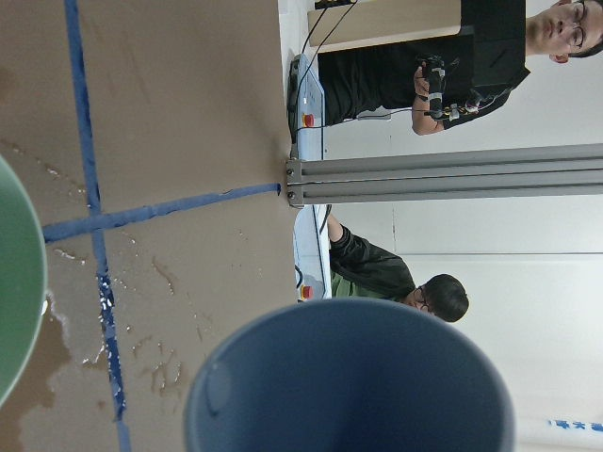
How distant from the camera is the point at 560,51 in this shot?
4.564 feet

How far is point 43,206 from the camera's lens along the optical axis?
0.230 meters

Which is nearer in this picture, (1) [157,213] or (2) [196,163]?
(1) [157,213]

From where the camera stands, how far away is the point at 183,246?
0.363 meters

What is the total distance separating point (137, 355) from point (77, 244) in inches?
3.74

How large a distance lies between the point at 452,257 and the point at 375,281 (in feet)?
2.570

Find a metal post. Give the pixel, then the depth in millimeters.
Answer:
(443, 174), 560 millimeters

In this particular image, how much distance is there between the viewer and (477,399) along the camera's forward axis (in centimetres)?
15.2

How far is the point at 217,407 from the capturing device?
6.03 inches

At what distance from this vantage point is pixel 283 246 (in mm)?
612

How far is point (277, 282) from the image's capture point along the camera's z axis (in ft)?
1.926

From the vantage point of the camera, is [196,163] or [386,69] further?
[386,69]

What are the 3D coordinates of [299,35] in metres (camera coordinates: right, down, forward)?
(-0.009, -0.474, 1.091)

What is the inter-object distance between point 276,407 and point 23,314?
0.108 metres

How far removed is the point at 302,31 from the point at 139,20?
2.944ft

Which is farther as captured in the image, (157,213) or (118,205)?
(157,213)

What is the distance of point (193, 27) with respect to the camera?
387 mm

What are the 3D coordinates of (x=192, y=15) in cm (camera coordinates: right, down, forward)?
(-9.7, -18.6, 38.6)
